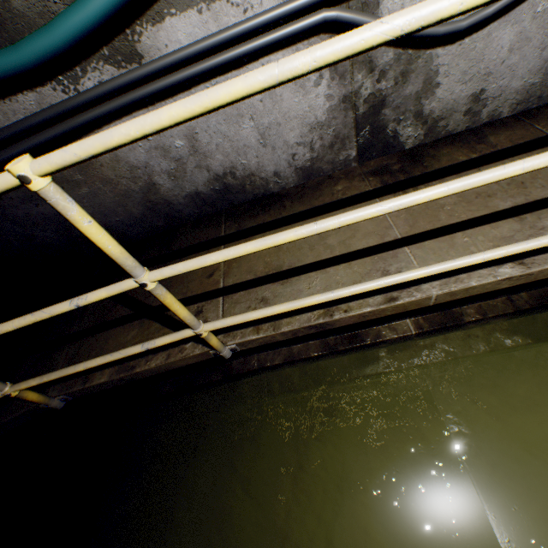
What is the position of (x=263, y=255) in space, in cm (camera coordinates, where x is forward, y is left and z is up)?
(204, 8, 14)

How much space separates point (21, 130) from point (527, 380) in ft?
12.5

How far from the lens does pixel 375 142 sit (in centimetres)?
224

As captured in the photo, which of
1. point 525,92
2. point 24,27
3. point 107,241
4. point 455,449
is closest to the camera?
point 107,241

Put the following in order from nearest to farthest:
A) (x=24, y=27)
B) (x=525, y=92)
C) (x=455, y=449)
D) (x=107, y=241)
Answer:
(x=107, y=241)
(x=24, y=27)
(x=455, y=449)
(x=525, y=92)

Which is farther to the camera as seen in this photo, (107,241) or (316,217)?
(316,217)

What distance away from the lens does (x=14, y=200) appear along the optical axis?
216cm

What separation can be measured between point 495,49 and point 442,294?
5.74ft

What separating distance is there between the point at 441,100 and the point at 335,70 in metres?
0.87

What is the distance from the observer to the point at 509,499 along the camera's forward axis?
162 centimetres

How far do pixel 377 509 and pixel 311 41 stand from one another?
298 centimetres

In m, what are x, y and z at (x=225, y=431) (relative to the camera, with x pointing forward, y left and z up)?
(2.32, 0.41, -1.33)

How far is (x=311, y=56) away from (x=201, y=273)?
5.61ft

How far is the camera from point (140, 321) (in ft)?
6.57

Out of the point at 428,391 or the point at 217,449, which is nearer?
the point at 428,391

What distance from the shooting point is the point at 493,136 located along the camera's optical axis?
2.09m

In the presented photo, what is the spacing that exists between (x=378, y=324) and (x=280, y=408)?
1070 mm

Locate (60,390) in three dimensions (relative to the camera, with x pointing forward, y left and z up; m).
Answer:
(1.83, 1.43, -0.78)

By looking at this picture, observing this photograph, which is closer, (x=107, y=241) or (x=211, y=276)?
(x=107, y=241)

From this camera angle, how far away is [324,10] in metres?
1.54

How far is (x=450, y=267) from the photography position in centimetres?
126

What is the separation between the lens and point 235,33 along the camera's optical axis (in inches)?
61.2

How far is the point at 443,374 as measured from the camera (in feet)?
6.90
